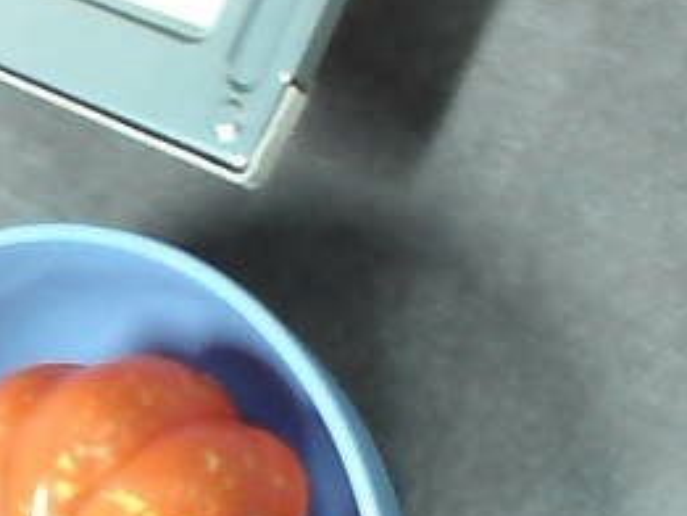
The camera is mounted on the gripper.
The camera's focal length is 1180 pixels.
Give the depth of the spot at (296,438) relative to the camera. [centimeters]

About 22.7 centimetres.

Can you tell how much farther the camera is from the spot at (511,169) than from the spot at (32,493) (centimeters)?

About 3.8 centimetres.

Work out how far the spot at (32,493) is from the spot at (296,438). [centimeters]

About 5.4 centimetres.

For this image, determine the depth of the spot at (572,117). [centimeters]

About 22.7 centimetres.

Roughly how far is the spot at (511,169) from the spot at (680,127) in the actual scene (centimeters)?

About 3.2 centimetres.

